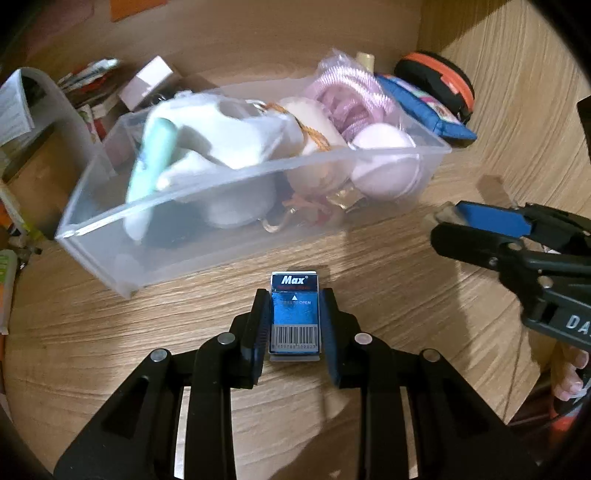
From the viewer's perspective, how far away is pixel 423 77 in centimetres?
24.7

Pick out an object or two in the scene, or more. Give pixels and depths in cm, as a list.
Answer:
- blue staple box (294, 314): 11.8 cm
- worktop (111, 332): 11.3 cm

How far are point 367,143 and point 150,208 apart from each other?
0.495 feet

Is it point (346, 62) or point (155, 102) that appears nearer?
point (346, 62)

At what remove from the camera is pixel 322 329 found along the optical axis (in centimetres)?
10.5

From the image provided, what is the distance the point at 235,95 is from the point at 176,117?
0.386 feet

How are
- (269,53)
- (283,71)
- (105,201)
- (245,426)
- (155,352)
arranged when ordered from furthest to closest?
1. (283,71)
2. (269,53)
3. (105,201)
4. (245,426)
5. (155,352)

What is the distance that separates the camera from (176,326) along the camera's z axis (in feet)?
0.41

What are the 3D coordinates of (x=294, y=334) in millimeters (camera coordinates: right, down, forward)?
(-1, 50, 112)

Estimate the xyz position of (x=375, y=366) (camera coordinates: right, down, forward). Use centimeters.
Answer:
(2.6, 4.1, 6.3)

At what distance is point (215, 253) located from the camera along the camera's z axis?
138 millimetres

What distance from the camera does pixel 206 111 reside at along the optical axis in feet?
0.33

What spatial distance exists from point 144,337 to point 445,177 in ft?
1.12

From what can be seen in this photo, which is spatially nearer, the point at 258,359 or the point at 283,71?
the point at 258,359

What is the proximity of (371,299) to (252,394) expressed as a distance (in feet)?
0.31

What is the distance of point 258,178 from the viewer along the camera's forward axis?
0.10m

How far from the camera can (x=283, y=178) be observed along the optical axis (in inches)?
4.16

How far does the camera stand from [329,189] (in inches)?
4.96
